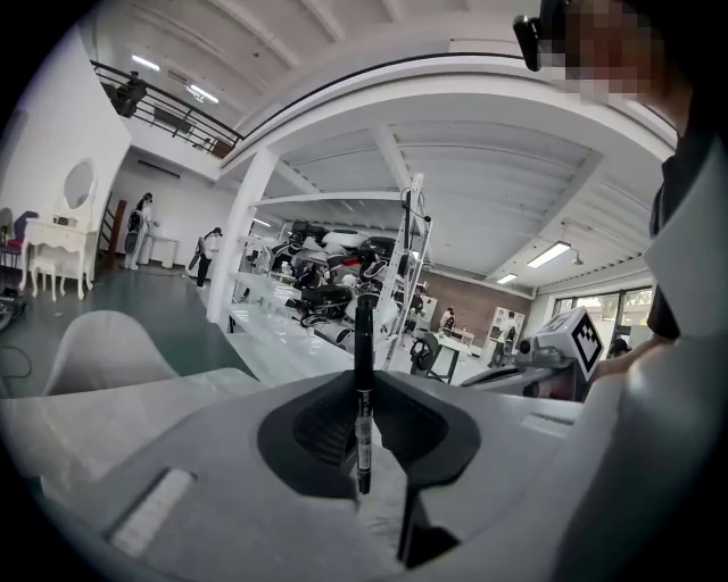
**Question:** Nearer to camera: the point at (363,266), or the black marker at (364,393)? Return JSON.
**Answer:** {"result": "black marker at (364,393)"}

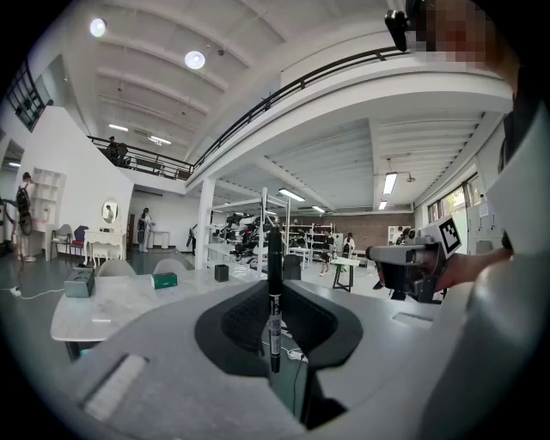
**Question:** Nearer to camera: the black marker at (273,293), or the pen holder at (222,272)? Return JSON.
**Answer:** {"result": "black marker"}

